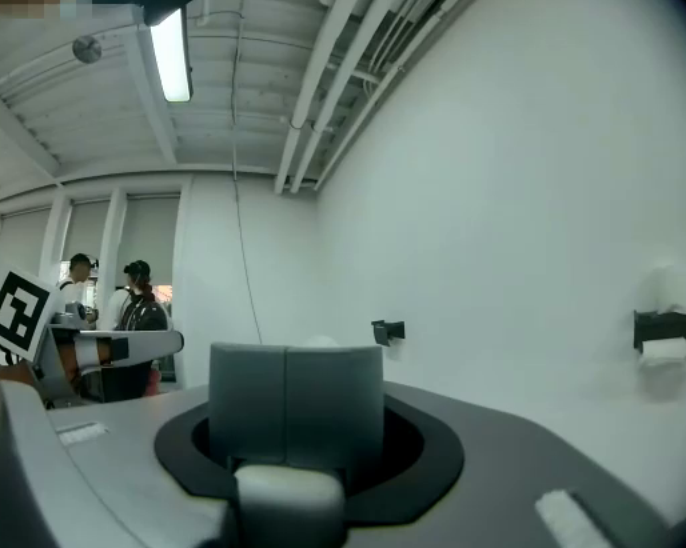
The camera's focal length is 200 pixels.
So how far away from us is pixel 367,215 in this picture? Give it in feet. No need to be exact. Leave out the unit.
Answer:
4
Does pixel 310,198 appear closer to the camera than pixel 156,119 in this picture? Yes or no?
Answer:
No
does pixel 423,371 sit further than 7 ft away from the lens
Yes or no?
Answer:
No
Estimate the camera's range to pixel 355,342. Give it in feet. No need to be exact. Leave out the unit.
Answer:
5
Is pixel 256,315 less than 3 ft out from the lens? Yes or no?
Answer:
No
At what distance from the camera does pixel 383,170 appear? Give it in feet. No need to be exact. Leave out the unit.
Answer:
4
